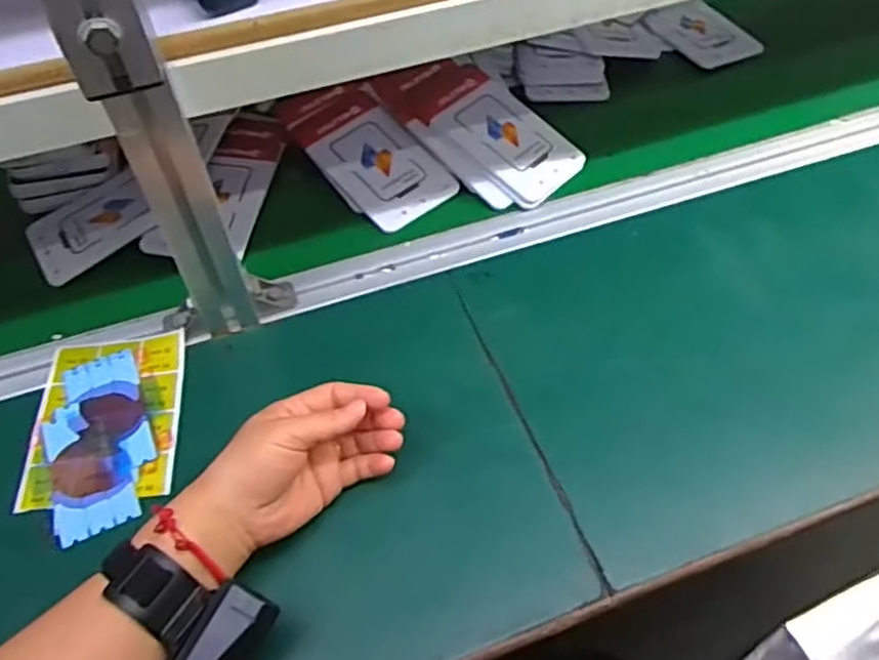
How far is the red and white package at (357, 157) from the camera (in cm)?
70.9
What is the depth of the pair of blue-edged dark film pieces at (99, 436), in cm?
53.6
